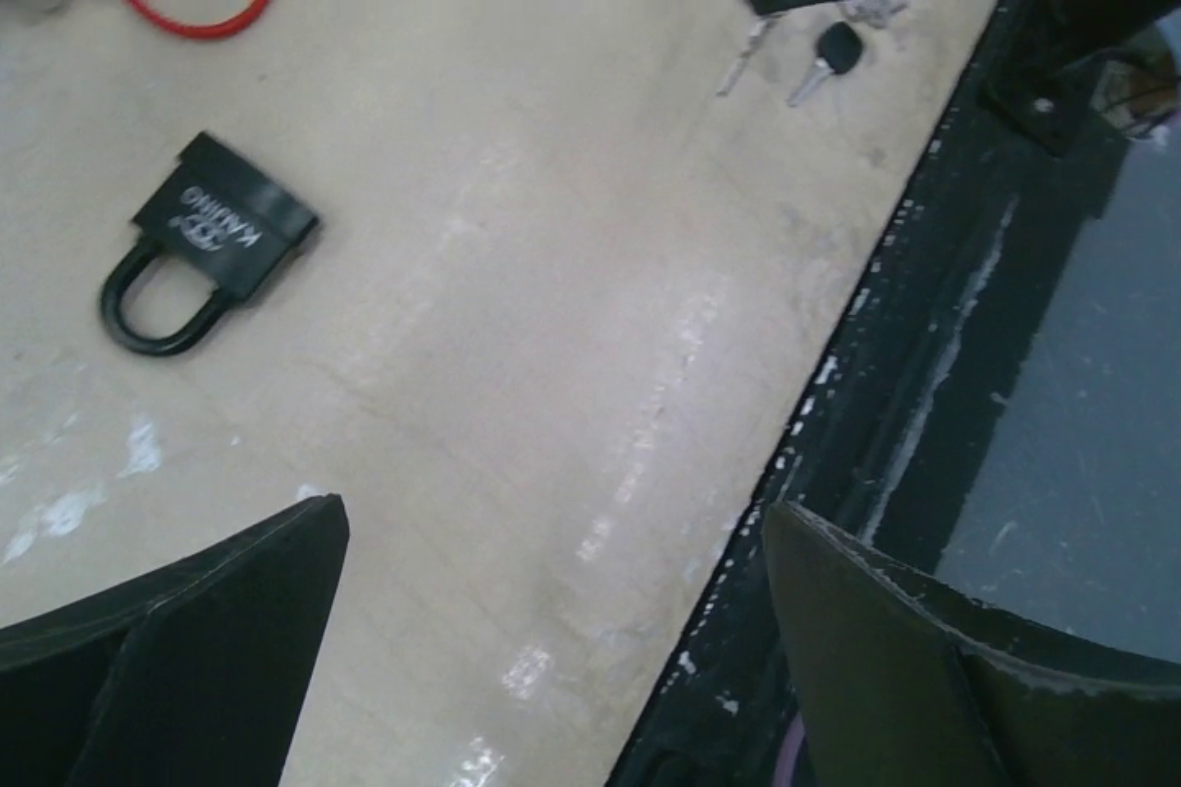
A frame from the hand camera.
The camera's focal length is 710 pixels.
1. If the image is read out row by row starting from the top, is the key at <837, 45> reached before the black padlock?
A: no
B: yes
B: yes
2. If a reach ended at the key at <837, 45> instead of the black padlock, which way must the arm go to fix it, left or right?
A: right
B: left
B: left
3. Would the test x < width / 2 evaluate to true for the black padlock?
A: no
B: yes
B: yes
